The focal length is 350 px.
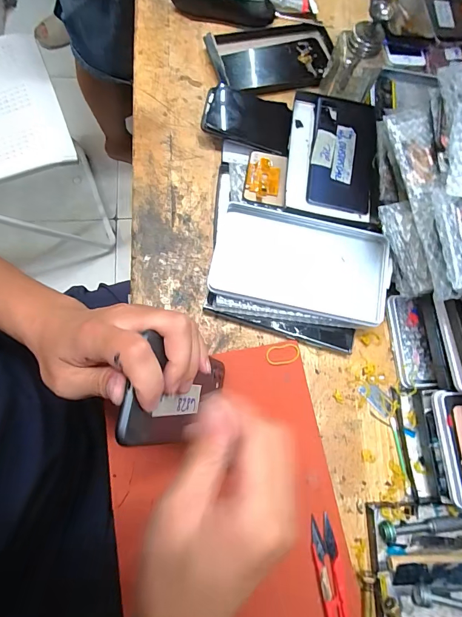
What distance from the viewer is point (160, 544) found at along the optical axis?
0.186 meters

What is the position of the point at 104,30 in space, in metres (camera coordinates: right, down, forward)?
(-0.259, -0.569, 0.704)

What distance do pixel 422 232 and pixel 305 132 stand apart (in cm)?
20.3

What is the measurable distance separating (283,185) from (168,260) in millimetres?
157

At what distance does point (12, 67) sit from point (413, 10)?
2.586ft

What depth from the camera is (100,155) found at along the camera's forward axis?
3.913 feet

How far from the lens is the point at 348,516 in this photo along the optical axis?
13.77 inches

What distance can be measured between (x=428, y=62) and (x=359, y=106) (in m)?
0.168

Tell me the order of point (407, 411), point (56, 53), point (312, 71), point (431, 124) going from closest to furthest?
1. point (431, 124)
2. point (407, 411)
3. point (312, 71)
4. point (56, 53)

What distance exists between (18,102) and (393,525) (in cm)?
96.6

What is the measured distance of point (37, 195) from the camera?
3.675 feet

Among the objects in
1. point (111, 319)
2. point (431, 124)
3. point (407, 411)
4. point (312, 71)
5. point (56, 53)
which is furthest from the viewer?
point (56, 53)

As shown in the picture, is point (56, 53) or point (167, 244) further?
point (56, 53)

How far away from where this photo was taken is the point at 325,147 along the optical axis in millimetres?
411

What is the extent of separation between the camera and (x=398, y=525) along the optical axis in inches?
13.42

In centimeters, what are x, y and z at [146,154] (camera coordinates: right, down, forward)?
(-10.4, -18.9, 42.7)

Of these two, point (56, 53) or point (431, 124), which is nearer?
point (431, 124)

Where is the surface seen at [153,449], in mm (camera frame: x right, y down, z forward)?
(-73, 133, 341)

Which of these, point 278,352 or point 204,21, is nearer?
point 278,352

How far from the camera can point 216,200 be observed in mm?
423

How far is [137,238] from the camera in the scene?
401 mm

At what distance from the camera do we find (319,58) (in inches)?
18.92

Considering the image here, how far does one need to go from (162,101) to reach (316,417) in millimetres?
426
